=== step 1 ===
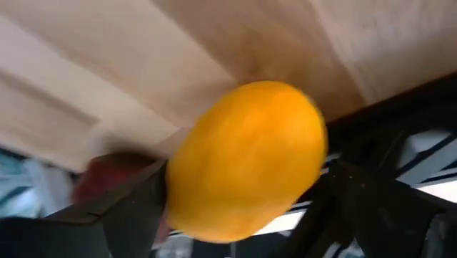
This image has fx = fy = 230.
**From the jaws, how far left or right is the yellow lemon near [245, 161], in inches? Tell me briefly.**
Something like 0.2 inches to the left.

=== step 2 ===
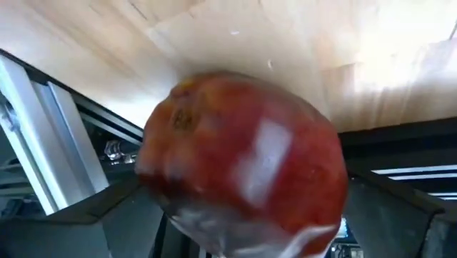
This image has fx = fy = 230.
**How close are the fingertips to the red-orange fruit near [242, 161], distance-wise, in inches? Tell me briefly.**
approx 1.9 inches

